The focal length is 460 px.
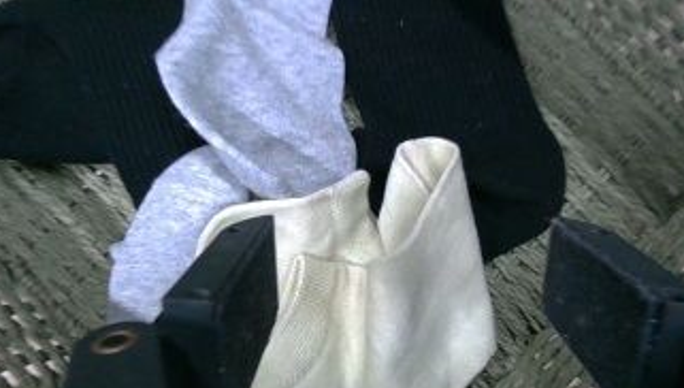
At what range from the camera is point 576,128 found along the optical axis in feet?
0.641

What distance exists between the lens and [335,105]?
0.196 metres

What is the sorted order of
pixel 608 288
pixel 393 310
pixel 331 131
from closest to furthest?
pixel 608 288 < pixel 393 310 < pixel 331 131

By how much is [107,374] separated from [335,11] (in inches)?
6.83

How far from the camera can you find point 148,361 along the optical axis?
62 mm

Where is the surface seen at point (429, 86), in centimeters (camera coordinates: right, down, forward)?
(3.7, -4.4, 19.3)

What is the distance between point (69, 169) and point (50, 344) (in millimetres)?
75

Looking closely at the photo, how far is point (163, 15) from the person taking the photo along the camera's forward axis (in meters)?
0.198

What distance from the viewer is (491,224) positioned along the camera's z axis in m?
0.190

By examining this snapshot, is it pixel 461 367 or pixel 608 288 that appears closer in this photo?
pixel 608 288

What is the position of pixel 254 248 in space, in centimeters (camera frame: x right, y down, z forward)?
(-1.6, 1.0, 8.7)

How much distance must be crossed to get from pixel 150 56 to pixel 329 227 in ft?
0.334

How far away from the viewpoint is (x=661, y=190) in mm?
190

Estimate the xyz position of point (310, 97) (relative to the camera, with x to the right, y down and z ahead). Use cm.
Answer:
(-1.2, -3.9, 19.0)

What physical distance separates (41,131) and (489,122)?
183 millimetres

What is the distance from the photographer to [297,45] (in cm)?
18.9

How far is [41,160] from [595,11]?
0.235m

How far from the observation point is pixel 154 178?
194mm

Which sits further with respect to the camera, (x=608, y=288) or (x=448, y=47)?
(x=448, y=47)

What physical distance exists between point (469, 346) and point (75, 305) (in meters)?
0.172

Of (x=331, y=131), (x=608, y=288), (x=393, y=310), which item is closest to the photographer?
(x=608, y=288)

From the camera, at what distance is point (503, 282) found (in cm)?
19.4

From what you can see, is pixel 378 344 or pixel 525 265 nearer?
pixel 378 344
